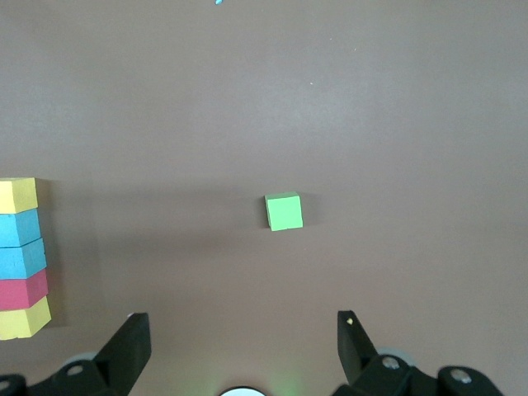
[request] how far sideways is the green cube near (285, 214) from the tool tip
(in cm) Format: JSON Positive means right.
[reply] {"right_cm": 4.9}
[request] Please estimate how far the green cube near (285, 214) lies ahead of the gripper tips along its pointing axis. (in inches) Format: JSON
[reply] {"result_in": 16.5}
